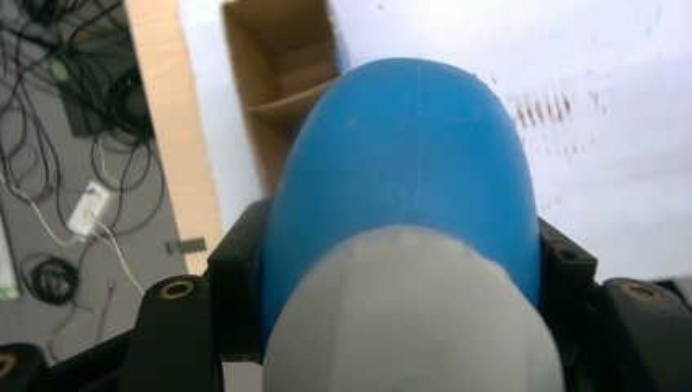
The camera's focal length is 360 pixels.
[request] From this vantage point, how far off is the spot at (77, 102)?
[reply] The distance between the camera and the spot at (77, 102) comes out to 126.0 centimetres.
[request] How far does the camera sit from the spot at (653, 276)?
[reply] The depth at the spot at (653, 276) is 44.9 centimetres.
[request] Please verify whether the lens is less than 10 centimetres from the spot at (397, 105).
[reply] Yes
[request] Range to the spot at (400, 253)?
[reply] The depth of the spot at (400, 253) is 6.1 centimetres.
[request] Along the viewing direction, how far away is the spot at (20, 22)?
[reply] The range from the camera to the spot at (20, 22) is 126.9 centimetres.
